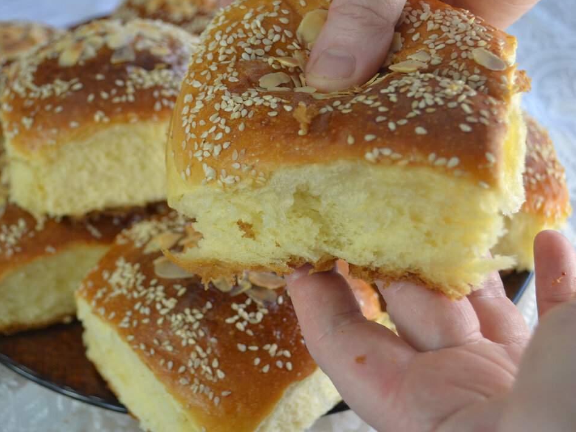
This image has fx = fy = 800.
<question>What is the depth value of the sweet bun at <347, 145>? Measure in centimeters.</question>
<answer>approximately 21.1 cm</answer>
